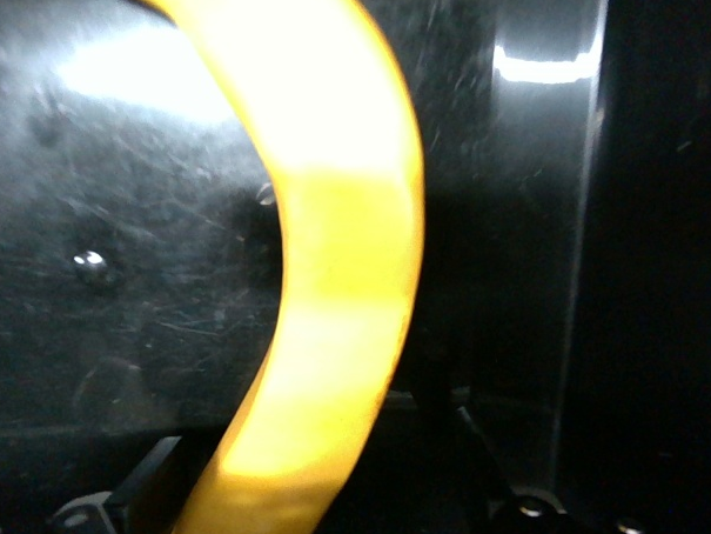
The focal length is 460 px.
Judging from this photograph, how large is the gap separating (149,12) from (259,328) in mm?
93

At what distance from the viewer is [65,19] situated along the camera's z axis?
0.12m

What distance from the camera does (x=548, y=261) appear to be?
14.7cm

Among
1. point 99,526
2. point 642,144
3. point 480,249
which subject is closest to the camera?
point 99,526

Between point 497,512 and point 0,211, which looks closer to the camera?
point 497,512

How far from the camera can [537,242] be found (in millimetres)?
145

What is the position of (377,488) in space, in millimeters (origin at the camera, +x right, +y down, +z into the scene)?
(8, 80, 162)

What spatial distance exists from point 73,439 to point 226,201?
0.09 meters

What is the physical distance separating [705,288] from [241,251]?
0.12 m

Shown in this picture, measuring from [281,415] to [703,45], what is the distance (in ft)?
0.43

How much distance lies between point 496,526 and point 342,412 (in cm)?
4.2

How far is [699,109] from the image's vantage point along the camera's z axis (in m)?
0.11

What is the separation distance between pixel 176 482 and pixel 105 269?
0.229ft

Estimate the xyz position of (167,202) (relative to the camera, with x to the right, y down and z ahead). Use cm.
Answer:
(-5.5, -1.9, 13.2)

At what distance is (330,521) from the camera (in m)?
0.16

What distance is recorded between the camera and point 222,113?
0.419 feet

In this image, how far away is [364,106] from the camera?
0.10 meters

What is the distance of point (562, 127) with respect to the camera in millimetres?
137

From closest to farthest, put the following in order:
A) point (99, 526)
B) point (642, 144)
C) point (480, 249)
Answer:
point (99, 526) → point (642, 144) → point (480, 249)

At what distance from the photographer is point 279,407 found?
11.1 centimetres

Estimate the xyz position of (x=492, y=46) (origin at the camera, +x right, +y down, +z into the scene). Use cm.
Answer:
(3.9, -6.3, 13.0)

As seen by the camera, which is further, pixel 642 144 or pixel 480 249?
pixel 480 249

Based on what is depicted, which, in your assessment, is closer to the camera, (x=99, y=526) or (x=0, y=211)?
(x=99, y=526)
